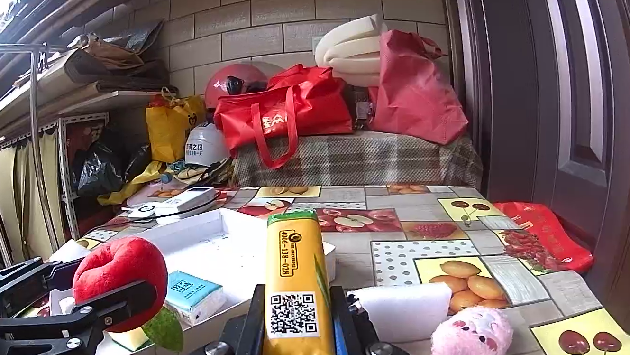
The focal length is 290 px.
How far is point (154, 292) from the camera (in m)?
0.146
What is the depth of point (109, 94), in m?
0.718
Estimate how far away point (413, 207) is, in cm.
52.1
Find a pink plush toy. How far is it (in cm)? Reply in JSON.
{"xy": [479, 334], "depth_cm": 16.3}
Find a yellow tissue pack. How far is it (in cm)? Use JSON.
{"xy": [297, 347], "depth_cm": 8.6}
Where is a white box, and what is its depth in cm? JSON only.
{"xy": [219, 247], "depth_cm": 40.5}
